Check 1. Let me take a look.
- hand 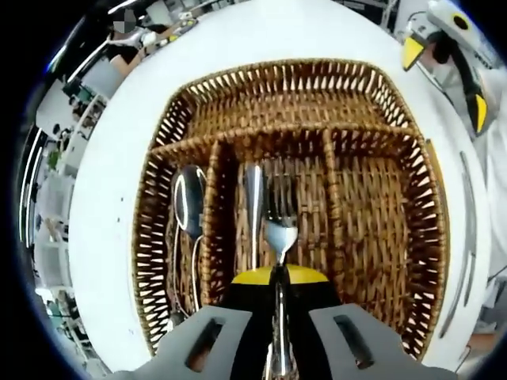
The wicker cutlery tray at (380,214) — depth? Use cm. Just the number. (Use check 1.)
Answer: 12.1
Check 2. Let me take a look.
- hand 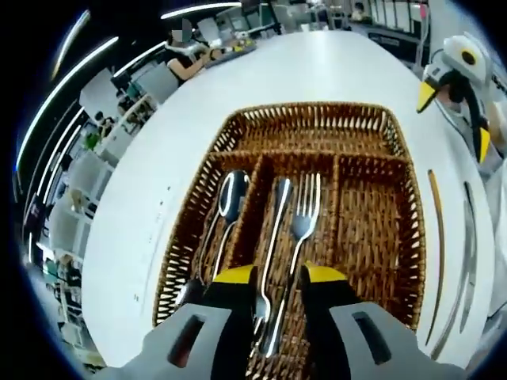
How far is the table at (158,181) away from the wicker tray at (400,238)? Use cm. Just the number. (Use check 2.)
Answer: 42.9
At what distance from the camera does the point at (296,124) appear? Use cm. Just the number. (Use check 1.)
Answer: 10.7
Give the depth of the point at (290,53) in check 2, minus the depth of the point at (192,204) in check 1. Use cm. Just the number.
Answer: 38.1
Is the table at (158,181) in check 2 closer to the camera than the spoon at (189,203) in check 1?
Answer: No
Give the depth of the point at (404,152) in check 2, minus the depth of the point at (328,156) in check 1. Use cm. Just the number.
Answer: 3.1
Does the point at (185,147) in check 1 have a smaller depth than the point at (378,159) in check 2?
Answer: Yes
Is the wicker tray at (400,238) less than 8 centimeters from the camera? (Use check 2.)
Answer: No
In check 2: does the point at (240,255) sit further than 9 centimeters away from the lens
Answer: Yes
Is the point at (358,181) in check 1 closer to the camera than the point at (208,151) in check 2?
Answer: Yes
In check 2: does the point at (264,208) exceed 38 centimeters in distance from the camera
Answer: No
